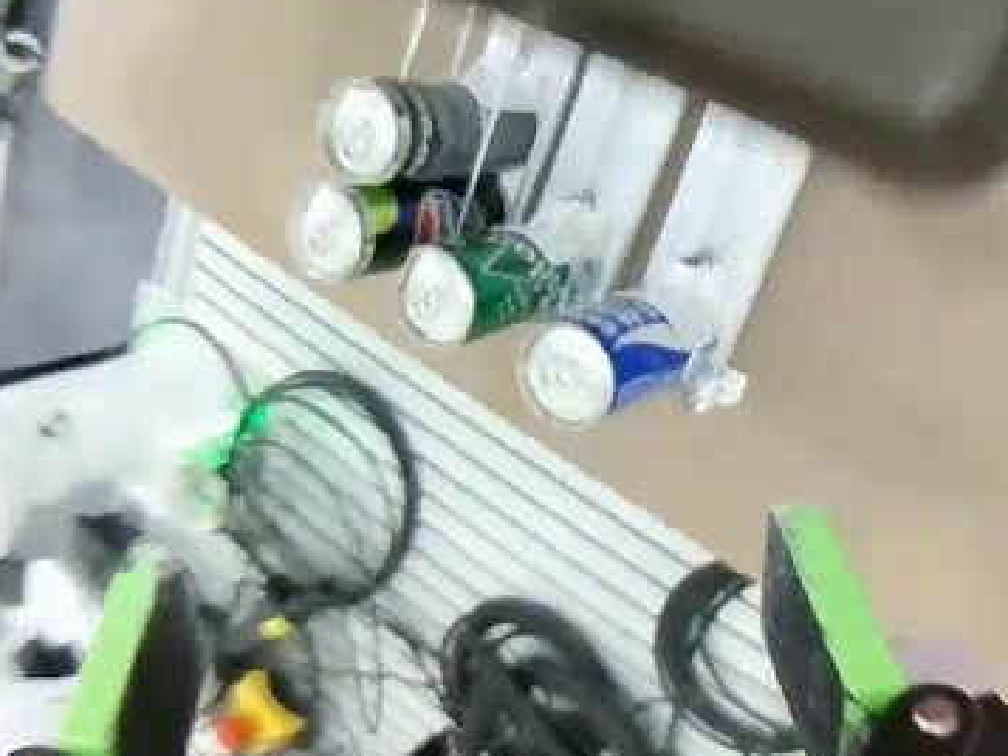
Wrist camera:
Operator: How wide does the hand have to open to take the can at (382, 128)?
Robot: 51 millimeters
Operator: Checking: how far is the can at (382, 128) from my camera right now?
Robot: 510 millimeters
